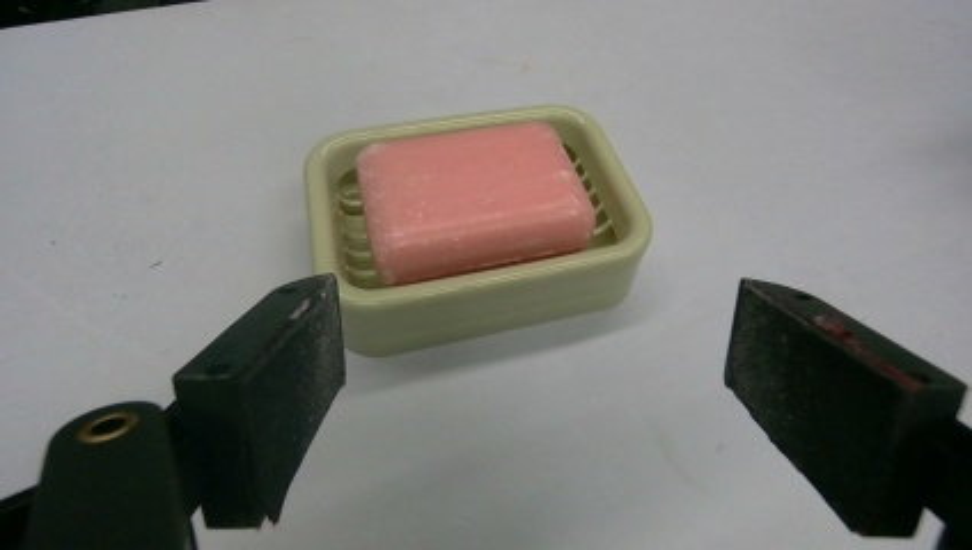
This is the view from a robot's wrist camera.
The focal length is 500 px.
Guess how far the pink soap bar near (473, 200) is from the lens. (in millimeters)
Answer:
166 mm
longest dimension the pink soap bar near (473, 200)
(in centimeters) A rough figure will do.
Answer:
7 cm
